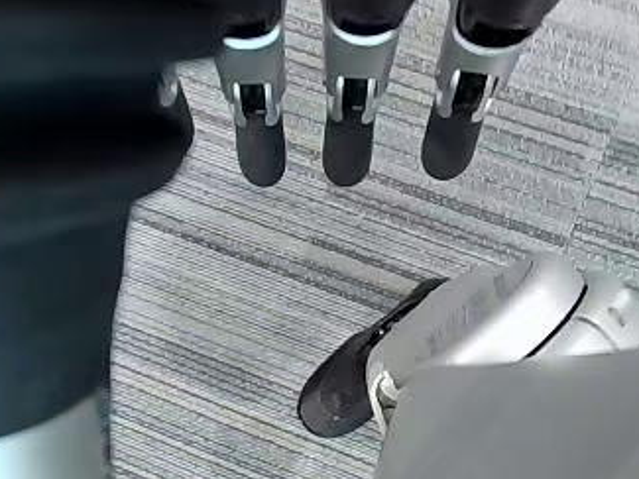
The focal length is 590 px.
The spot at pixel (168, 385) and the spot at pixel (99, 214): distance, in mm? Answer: About 568 mm, straight-line.
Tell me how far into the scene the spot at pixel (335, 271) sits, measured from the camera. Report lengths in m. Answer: Roughly 0.586 m.
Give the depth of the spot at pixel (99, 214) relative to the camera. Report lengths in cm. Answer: Its depth is about 6.1 cm.
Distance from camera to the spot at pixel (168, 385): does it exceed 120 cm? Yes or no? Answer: No
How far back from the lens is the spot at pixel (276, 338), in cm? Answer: Looks like 58.8 cm.
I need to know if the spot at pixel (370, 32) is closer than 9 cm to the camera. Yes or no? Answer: No
